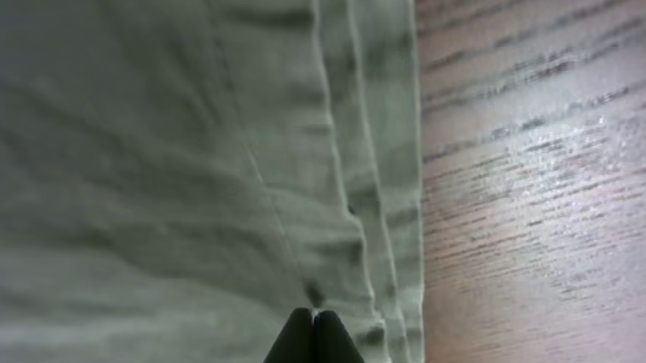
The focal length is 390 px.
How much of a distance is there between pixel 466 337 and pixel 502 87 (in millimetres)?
77

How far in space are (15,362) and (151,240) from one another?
0.070 meters

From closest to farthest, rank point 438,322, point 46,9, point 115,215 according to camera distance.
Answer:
point 46,9
point 115,215
point 438,322

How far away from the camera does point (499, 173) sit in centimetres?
8.7

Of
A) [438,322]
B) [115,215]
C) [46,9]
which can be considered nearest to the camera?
[46,9]

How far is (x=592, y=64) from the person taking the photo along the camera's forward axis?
0.075m

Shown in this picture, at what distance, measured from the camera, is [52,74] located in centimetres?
7.2

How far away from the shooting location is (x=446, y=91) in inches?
3.02

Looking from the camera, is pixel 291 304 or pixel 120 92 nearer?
pixel 120 92

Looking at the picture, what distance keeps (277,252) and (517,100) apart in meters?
0.062

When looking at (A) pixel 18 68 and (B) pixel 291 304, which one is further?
(B) pixel 291 304

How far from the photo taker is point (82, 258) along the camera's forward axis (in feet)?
0.313

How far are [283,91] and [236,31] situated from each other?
0.044 ft

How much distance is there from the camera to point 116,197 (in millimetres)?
87

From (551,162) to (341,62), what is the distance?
0.051m

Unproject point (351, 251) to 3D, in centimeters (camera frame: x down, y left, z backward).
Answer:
(1.7, -0.7, -9.6)

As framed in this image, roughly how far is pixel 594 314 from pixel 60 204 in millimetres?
144

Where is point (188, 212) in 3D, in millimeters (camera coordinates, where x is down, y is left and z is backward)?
(7, 31, -89)

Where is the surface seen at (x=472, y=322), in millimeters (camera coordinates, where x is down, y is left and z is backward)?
(41, -43, -114)

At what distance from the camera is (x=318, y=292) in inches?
4.05

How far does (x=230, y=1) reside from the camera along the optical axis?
66 millimetres

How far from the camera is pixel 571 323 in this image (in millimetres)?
115

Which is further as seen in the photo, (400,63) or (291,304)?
(291,304)
